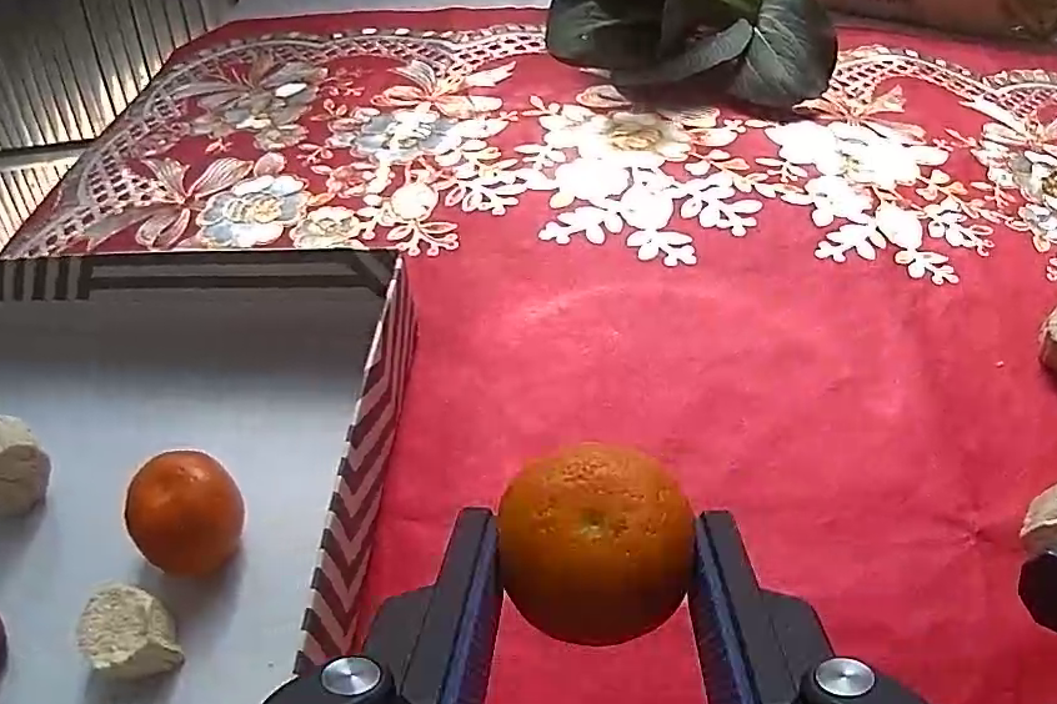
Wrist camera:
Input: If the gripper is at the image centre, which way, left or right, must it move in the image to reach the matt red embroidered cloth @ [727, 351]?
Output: Right.
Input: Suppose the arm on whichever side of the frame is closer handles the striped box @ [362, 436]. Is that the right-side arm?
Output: No.
